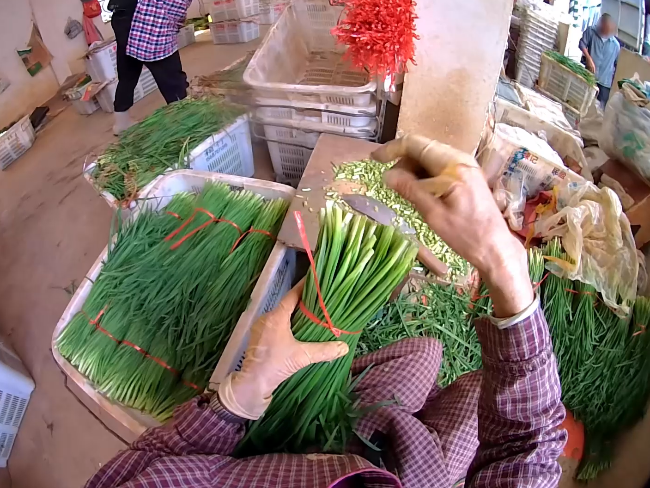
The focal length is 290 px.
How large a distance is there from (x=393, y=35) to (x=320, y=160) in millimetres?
391

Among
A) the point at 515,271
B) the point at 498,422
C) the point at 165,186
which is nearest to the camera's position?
the point at 515,271

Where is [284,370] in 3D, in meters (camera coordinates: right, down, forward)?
(-0.040, 0.136, 0.282)

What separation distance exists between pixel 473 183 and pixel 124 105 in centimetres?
181.4

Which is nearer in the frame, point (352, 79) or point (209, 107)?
point (209, 107)

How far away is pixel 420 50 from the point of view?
0.607 m

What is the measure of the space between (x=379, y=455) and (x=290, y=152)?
41.62 inches

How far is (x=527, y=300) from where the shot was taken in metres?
0.186

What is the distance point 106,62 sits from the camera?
1.552m

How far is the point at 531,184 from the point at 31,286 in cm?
243.4

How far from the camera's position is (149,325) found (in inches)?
19.35

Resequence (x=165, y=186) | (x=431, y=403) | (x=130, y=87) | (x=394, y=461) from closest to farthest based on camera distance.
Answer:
(x=394, y=461)
(x=431, y=403)
(x=165, y=186)
(x=130, y=87)

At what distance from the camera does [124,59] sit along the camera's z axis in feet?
3.306

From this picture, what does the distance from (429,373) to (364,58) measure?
0.691 m

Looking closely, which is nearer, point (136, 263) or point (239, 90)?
point (136, 263)

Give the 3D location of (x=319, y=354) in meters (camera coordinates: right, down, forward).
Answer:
(-0.004, 0.120, 0.295)

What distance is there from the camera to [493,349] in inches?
8.98

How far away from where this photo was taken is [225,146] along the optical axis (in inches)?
39.60

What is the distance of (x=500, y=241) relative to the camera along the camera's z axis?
0.188m

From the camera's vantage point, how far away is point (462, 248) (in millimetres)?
202

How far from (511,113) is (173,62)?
1.883 metres

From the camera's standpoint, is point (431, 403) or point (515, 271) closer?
point (515, 271)

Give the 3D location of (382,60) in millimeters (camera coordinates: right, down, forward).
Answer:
(156, -443, 582)
